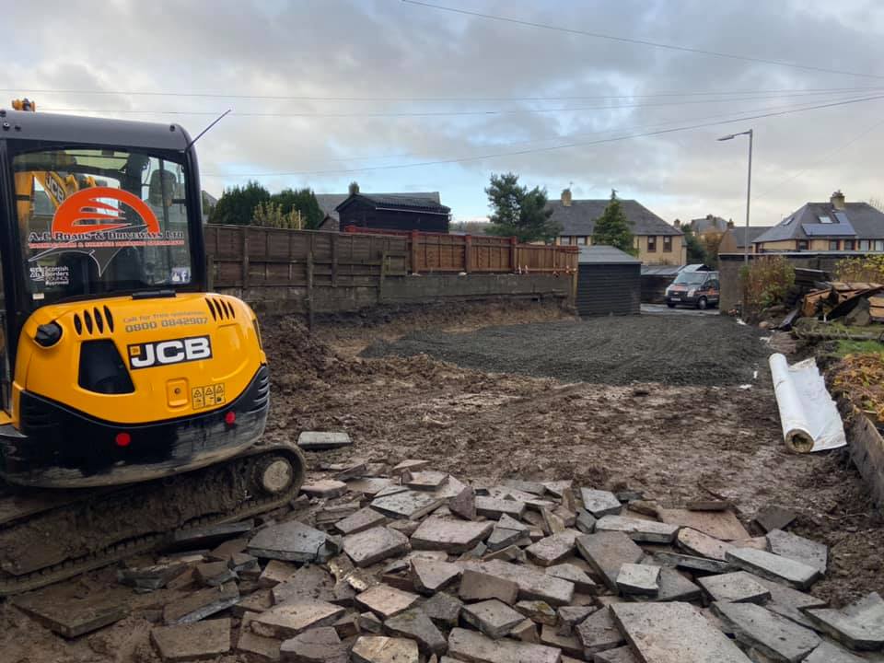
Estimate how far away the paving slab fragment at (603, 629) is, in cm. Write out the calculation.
Opposite edges: (579, 639), (616, 624)
Real size ≈ 22.0 cm
Apparent size = √((616 - 579)² + (639 - 624)²) = 40 px
Focal length ≈ 630 px
Distance from the camera = focal length × real size / apparent size = 630 × 22.0 / 40 = 346.5 cm
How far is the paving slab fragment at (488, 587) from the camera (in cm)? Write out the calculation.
Opposite edges: (458, 585), (519, 589)
Real size ≈ 37.1 cm
Apparent size = √((519 - 458)² + (589 - 585)²) = 61 px
Distance from the camera = focal length × real size / apparent size = 630 × 37.1 / 61 = 383.2 cm
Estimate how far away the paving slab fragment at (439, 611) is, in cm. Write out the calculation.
Opposite edges: (421, 605), (462, 605)
Real size ≈ 24.2 cm
Apparent size = 462 - 421 = 41 px
Distance from the camera = focal length × real size / apparent size = 630 × 24.2 / 41 = 371.9 cm
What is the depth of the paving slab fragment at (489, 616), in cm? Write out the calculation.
Opposite edges: (464, 605), (512, 631)
Real size ≈ 30.9 cm
Apparent size = √((512 - 464)² + (631 - 605)²) = 55 px
Distance from the camera = focal length × real size / apparent size = 630 × 30.9 / 55 = 353.9 cm
